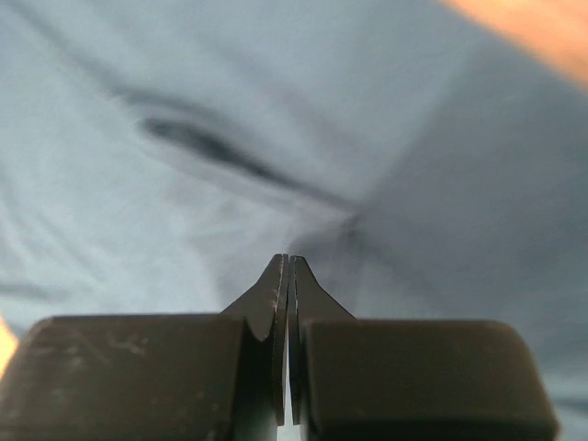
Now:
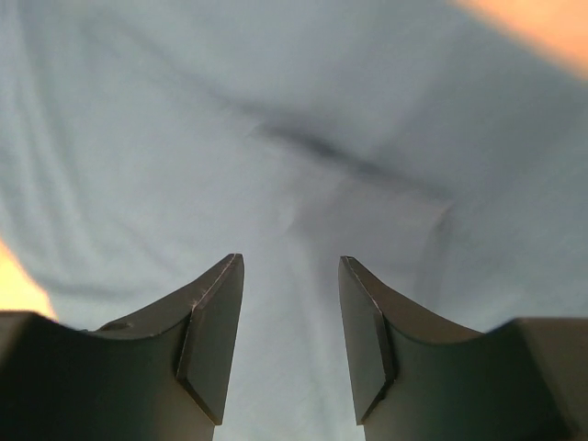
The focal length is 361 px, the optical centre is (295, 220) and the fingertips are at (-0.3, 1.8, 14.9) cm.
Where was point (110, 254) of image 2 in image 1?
[41, 253]
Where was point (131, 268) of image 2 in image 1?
[62, 268]
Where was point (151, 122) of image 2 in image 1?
[61, 112]
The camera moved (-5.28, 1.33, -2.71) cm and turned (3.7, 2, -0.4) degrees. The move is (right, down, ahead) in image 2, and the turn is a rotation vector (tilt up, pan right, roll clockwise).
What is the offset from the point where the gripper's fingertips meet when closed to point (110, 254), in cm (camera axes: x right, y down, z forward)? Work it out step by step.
Same point in image 1: (41, 253)
Lens distortion: small
Without the rotation = (41, 253) rotated by (-3.7, -2, 0.4) degrees = (19, 276)
Disparity in x = 19 − 110 = -91 px
Pixels from centre = 19 − 295 = -276 px
Depth = (focal length × move right − pixels from centre × move ahead) / disparity = (361 × (-5.28) − (-276) × (-2.71)) / (-91) = (-1906.08 − 747.96) / (-91) = -2654.04 / (-91) = 29.2 cm
Right of the camera = (x − centre x) × depth / focal length = (110 − 295) × 29.2 / 361 = -15.0 cm
Down from the camera = (y − centre y) × depth / focal length = (254 − 220) × 29.2 / 361 = 2.8 cm
Offset = (right, down, depth) − fingertips = (-15.0, 2.8, 29.2) − (-0.3, 1.8, 14.9) = (-14.7, 1.0, 14.3) cm
Between the fingers? no
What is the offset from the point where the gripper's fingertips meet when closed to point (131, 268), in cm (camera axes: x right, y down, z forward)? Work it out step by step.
Same point in image 1: (62, 268)
Lens distortion: small
Without the rotation = (62, 268) rotated by (-3.7, -2, 0.4) degrees = (41, 292)
Disparity in x = 41 − 131 = -90 px
Pixels from centre = 41 − 295 = -254 px
Depth = (focal length × move right − pixels from centre × move ahead) / disparity = (361 × (-5.28) − (-254) × (-2.71)) / (-90) = (-1906.08 − 688.34) / (-90) = -2594.42 / (-90) = 28.8 cm
Right of the camera = (x − centre x) × depth / focal length = (131 − 295) × 28.8 / 361 = -13.1 cm
Down from the camera = (y − centre y) × depth / focal length = (268 − 220) × 28.8 / 361 = 3.8 cm
Offset = (right, down, depth) − fingertips = (-13.1, 3.8, 28.8) − (-0.3, 1.8, 14.9) = (-12.8, 2.0, 13.9) cm
Between the fingers? no
